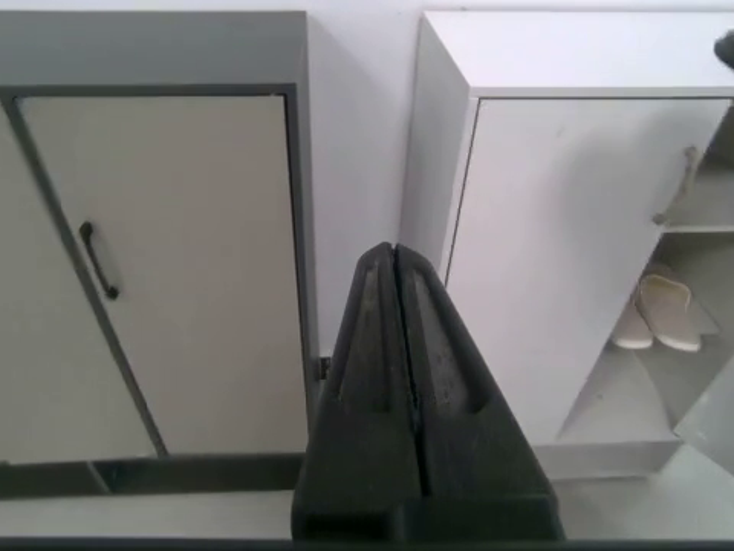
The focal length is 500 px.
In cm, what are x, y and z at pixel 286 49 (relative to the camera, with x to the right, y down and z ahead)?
(-9.4, -25.9, 57.5)

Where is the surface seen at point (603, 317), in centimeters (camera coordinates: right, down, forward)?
(34.7, 6.2, 75.0)

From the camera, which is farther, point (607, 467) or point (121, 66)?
point (607, 467)

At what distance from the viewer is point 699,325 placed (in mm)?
900

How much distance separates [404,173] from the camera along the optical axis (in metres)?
0.92

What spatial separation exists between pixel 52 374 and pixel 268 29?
23.28 inches

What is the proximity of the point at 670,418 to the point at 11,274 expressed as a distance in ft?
3.84

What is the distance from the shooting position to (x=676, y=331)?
0.87 meters

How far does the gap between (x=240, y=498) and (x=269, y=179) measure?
749mm

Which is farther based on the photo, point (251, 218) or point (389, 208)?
point (389, 208)

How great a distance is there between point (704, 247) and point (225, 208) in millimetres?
851

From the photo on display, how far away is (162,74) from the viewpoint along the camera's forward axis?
0.50 m

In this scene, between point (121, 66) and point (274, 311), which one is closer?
point (121, 66)

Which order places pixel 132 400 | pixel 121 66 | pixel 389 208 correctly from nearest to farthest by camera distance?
1. pixel 121 66
2. pixel 132 400
3. pixel 389 208

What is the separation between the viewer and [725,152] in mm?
874

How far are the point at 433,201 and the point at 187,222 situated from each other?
12.62 inches

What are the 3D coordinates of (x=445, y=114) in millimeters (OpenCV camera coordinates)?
(93, -195, 612)

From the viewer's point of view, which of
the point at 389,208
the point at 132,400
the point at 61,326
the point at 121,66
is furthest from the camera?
the point at 389,208

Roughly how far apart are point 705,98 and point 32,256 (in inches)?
30.82

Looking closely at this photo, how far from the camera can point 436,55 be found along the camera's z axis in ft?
2.15

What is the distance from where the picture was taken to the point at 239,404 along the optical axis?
0.83 metres

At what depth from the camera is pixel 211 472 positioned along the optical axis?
3.307 feet

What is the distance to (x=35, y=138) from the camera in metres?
0.50
